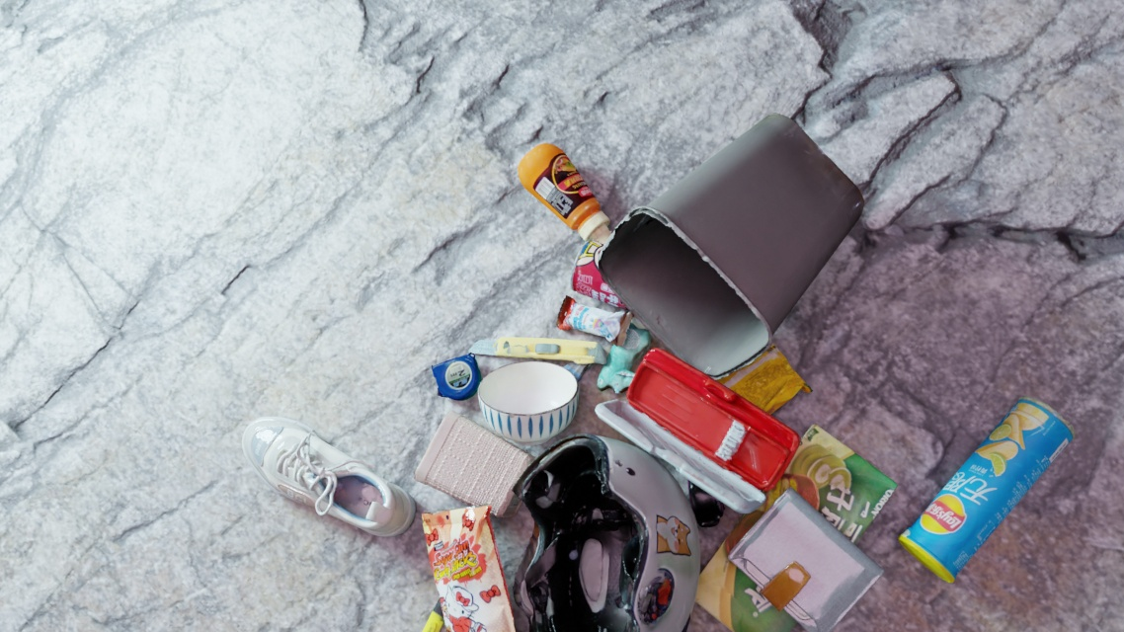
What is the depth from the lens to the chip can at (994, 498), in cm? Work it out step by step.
Edges: (1054, 410), (922, 563)
Actual size across the line of sight ≈ 22.0 cm
Size in pixels = sqrt((1054 - 922)^2 + (563 - 410)^2) = 202 px
Focal length ≈ 910 px
Depth = focal length * actual size / size in pixels = 910 * 22.0 / 202 = 99.1 cm
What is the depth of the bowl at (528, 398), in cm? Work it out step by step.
Edges: (477, 398), (578, 398)
Actual size across the line of sight ≈ 11.9 cm
Size in pixels = 578 - 477 = 101 px
Depth = focal length * actual size / size in pixels = 910 * 11.9 / 101 = 107.2 cm
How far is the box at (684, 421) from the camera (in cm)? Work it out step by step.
Edges: (631, 380), (779, 479)
Actual size across the line of sight ≈ 18.9 cm
Size in pixels = sqrt((779 - 631)^2 + (479 - 380)^2) = 178 px
Depth = focal length * actual size / size in pixels = 910 * 18.9 / 178 = 96.6 cm
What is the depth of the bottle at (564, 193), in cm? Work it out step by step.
Edges: (527, 152), (609, 235)
Actual size across the line of sight ≈ 14.5 cm
Size in pixels = sqrt((609 - 527)^2 + (235 - 152)^2) = 117 px
Depth = focal length * actual size / size in pixels = 910 * 14.5 / 117 = 112.8 cm
